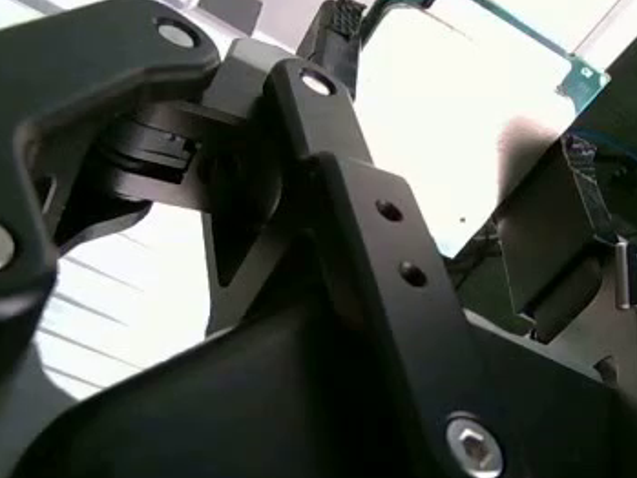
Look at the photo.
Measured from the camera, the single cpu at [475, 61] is 14.5 cm away.
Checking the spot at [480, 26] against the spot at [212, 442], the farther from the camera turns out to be the spot at [480, 26].
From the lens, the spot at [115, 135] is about 11.0 cm away.
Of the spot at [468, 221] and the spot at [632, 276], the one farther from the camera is the spot at [468, 221].
